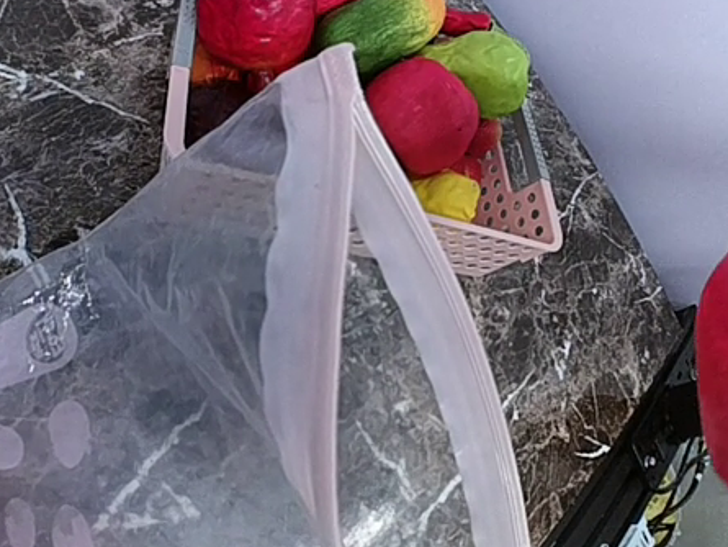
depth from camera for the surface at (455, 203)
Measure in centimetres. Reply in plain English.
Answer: Measured from the camera, the surface at (455, 203) is 35.8 centimetres away.
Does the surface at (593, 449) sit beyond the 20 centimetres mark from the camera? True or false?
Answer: true
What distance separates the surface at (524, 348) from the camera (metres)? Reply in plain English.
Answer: The distance from the camera to the surface at (524, 348) is 0.468 metres.
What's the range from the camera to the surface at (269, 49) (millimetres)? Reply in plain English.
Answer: In camera coordinates, the surface at (269, 49) has a depth of 291 millimetres.
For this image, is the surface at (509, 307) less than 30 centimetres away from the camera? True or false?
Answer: false
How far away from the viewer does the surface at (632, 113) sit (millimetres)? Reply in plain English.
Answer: The distance from the camera to the surface at (632, 113) is 671 millimetres.
